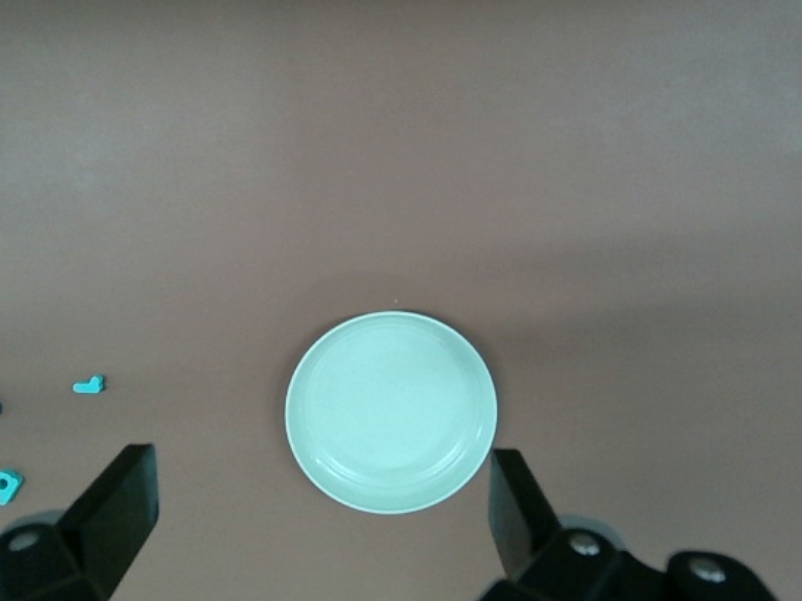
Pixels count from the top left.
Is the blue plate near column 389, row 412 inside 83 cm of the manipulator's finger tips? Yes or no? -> yes
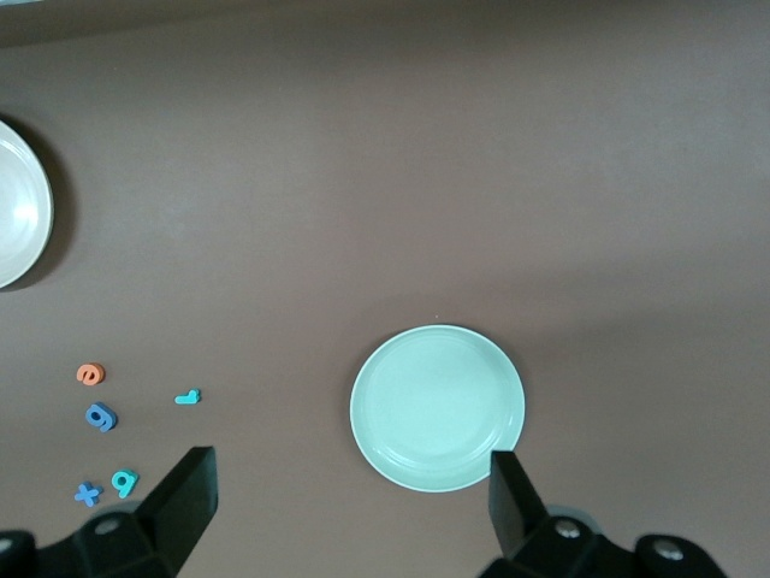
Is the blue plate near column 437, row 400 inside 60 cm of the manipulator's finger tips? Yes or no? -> yes
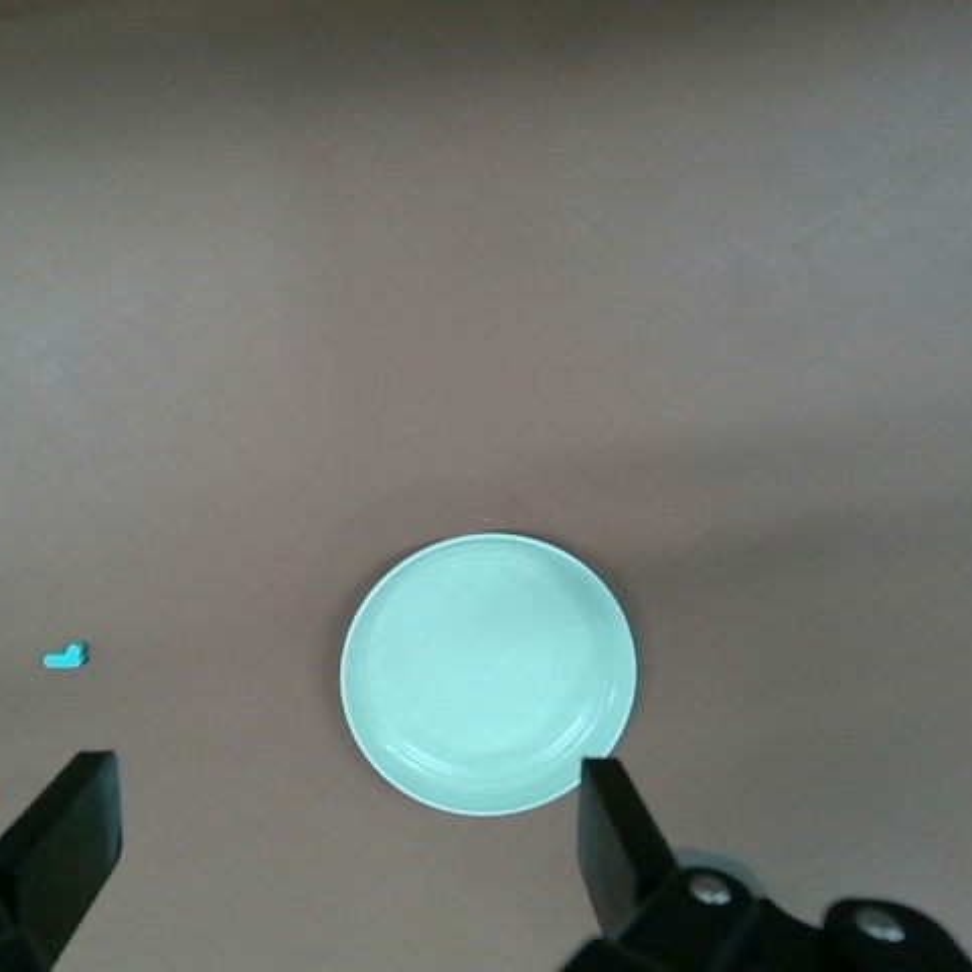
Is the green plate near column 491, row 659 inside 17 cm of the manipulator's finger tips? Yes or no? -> no
